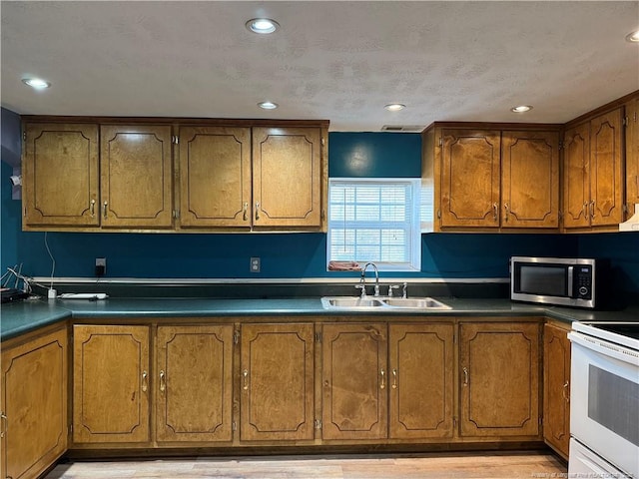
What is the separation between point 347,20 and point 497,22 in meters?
0.55

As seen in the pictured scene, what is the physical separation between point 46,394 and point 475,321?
2.45 meters

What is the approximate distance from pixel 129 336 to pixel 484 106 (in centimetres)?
252

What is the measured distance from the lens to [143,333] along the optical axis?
8.49 ft

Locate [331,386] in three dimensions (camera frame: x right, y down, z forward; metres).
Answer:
(0.08, 0.90, 2.68)

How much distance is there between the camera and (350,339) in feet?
8.77

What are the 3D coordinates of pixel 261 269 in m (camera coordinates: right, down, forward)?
(-0.43, 0.23, 3.27)

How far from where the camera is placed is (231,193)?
2.93 m

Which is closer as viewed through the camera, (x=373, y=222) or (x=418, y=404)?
(x=418, y=404)

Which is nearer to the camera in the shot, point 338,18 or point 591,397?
point 338,18

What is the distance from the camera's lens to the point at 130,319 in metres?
2.58

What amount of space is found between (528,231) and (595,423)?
4.38 ft

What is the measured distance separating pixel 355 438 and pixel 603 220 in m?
2.00

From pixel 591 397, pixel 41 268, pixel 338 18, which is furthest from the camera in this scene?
pixel 41 268

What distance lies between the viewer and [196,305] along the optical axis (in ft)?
9.16

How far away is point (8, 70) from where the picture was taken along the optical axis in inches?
82.7

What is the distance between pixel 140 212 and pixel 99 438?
1.39 metres

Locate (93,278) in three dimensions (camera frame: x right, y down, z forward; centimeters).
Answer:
(-164, 29, 319)

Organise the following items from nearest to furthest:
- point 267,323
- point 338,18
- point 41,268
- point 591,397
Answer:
point 338,18, point 591,397, point 267,323, point 41,268

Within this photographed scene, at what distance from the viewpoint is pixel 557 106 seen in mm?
2645

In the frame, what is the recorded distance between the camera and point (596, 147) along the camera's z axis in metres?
2.72

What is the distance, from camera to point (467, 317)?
2.70m
